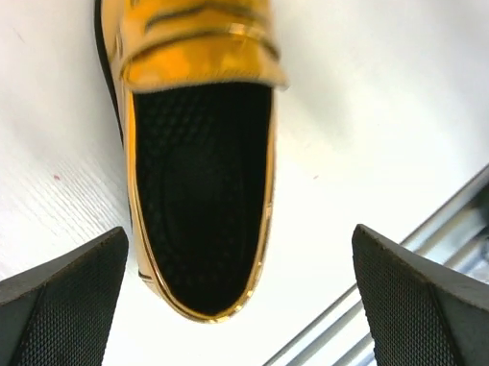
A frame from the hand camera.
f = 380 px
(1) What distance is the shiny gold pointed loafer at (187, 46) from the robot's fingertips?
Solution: 3.6 inches.
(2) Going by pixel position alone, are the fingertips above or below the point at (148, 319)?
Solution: Above.
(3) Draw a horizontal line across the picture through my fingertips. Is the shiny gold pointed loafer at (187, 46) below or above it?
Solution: Above.
